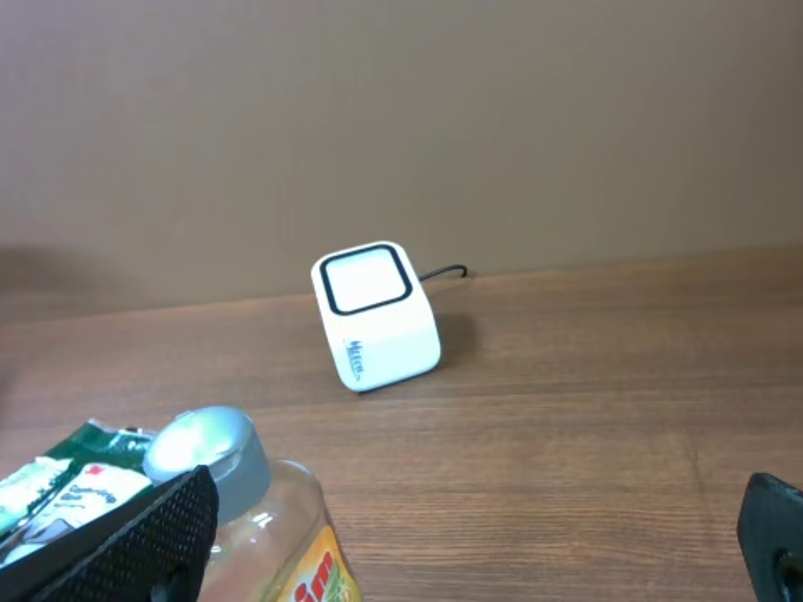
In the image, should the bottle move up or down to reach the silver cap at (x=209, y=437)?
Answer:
up
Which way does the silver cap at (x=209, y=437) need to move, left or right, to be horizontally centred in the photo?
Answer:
right
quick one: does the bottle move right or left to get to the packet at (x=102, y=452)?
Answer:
left
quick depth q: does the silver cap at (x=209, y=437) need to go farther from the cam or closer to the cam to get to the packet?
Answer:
farther
